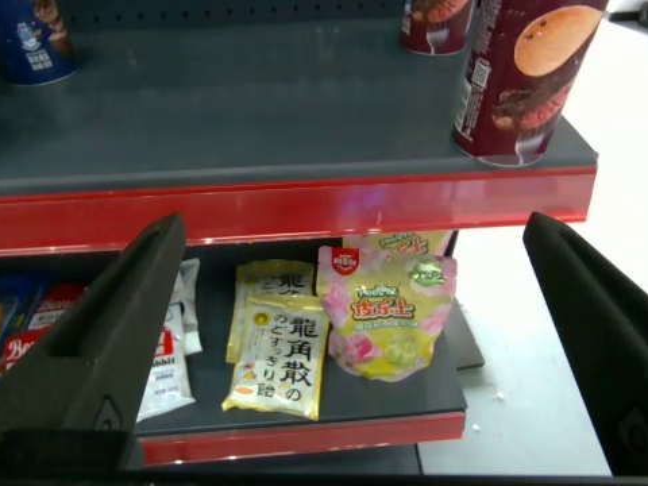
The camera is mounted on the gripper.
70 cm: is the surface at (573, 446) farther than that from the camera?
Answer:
yes
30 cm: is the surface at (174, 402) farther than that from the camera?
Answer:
yes
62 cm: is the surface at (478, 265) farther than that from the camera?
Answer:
yes
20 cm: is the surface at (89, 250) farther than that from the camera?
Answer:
yes
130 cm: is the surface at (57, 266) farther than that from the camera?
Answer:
no
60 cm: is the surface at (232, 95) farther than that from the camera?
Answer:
no
